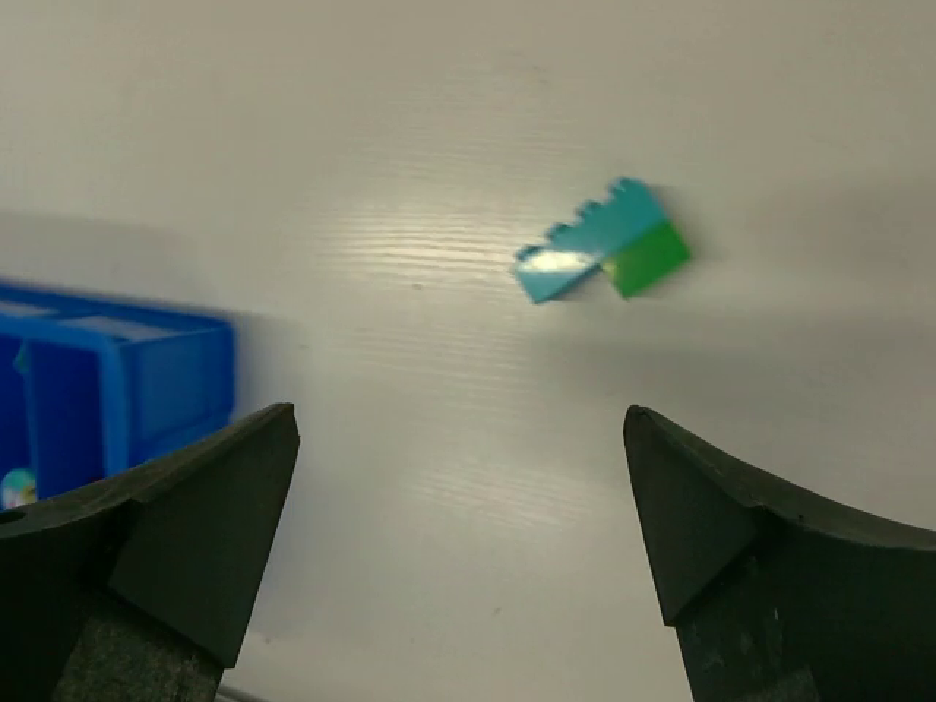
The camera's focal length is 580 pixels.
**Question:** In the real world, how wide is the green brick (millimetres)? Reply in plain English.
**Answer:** The width across the green brick works out to 17 mm.

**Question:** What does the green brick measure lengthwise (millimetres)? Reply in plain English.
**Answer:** Based on the photo, the length of the green brick is estimated at 31 mm.

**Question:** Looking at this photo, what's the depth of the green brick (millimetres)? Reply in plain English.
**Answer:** From where the picture was taken, the green brick is about 229 mm away.

